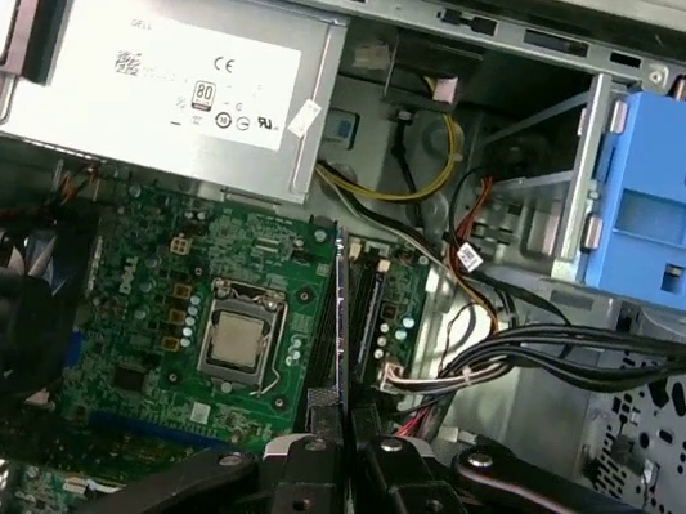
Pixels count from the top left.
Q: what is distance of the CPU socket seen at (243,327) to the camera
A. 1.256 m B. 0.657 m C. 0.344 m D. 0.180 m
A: C
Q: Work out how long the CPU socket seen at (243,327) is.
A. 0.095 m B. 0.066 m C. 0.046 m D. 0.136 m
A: B
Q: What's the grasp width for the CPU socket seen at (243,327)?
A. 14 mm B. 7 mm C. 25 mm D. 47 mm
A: D
